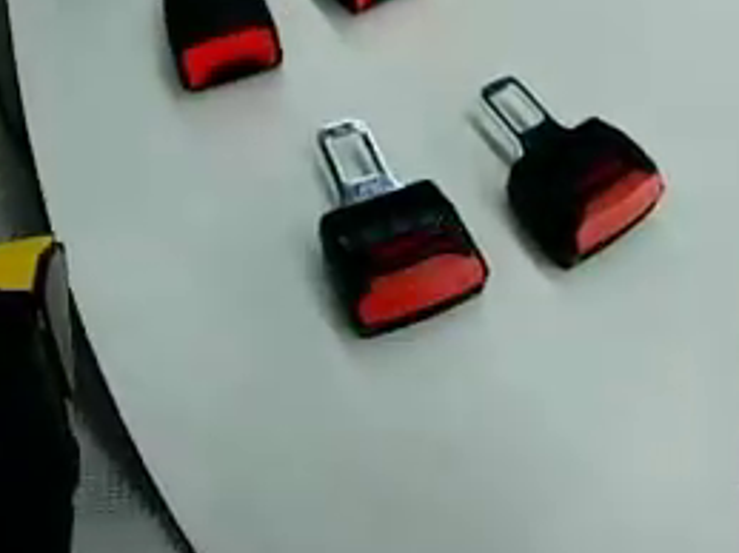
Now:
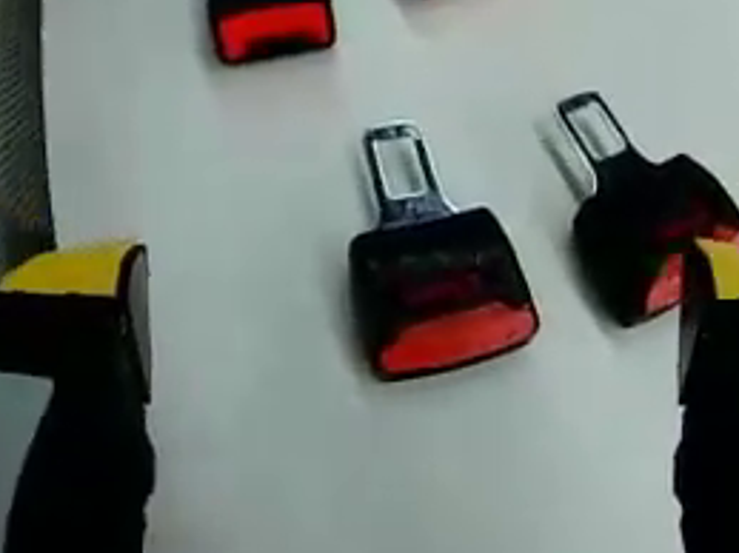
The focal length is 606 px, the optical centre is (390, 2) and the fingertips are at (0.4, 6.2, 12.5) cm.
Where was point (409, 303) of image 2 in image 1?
[373, 260]
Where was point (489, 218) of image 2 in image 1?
[432, 188]
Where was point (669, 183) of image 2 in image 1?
[584, 143]
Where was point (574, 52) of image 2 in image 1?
[495, 44]
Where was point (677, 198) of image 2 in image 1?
[593, 153]
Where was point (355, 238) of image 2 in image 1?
[322, 218]
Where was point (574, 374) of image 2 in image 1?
[525, 312]
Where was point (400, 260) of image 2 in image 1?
[364, 233]
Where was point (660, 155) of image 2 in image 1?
[574, 121]
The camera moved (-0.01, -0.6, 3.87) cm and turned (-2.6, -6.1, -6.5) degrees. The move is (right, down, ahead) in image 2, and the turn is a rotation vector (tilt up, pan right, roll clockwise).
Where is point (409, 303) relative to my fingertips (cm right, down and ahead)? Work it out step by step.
Same point in image 1: (373, 260)
Lens distortion: too large to triangulate
Estimated depth ~ 15.5 cm
Right of the camera ~ 0.5 cm
Down from the camera ~ 8.5 cm
Offset = (right, down, depth) - fingertips = (0.5, 8.5, 15.5) - (0.4, 6.2, 12.5) = (0.1, 2.3, 3.0) cm
Between the fingers? no
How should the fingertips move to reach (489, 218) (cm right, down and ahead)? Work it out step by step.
Same point in image 1: (432, 188)
Lens distortion: too large to triangulate
Estimated depth ~ 17.7 cm
Right of the camera ~ 3.0 cm
Down from the camera ~ 6.7 cm
Offset = (right, down, depth) - fingertips = (3.0, 6.7, 17.7) - (0.4, 6.2, 12.5) = (2.6, 0.5, 5.2) cm
Between the fingers? no
